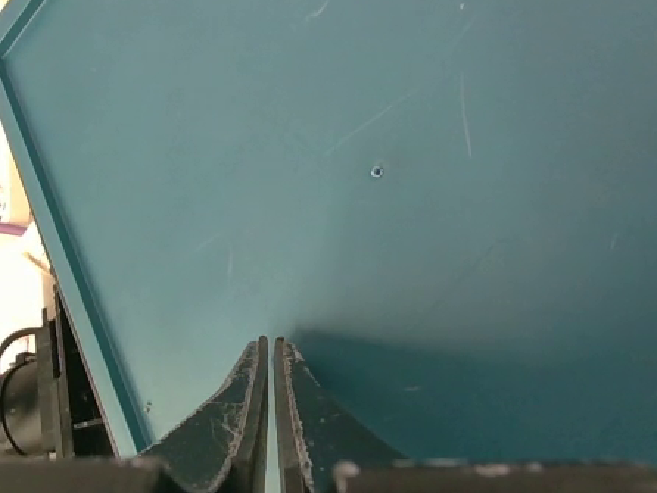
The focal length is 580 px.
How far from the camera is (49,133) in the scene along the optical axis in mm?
214

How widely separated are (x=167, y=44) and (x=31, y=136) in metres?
0.074

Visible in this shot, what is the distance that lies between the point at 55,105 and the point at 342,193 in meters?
0.132

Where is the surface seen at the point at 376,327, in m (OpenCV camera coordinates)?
(0.011, 0.020, 0.141)

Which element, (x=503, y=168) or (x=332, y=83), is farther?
(x=332, y=83)

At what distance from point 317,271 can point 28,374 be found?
0.225 meters

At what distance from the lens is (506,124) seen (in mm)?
133

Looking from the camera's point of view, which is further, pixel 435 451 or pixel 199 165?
pixel 199 165

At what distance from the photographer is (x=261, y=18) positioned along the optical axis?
17.0 centimetres

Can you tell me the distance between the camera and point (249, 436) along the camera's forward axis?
8.6cm

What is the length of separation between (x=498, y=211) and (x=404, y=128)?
31 millimetres

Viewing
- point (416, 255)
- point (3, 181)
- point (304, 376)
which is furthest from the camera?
point (3, 181)

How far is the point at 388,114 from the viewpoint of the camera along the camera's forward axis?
147 millimetres

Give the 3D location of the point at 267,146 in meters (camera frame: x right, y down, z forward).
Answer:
(-0.017, -0.028, 0.164)

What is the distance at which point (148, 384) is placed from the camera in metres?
0.175

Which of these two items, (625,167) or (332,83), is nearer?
(625,167)

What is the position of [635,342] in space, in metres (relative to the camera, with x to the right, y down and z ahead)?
(0.059, 0.019, 0.115)

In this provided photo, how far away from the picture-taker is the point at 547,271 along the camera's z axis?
0.409 ft

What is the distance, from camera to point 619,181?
121 millimetres

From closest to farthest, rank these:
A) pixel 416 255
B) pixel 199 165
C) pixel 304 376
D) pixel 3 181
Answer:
pixel 304 376 → pixel 416 255 → pixel 199 165 → pixel 3 181

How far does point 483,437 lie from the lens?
12.6cm

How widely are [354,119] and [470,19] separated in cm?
3.5

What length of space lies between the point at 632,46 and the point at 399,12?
54 mm
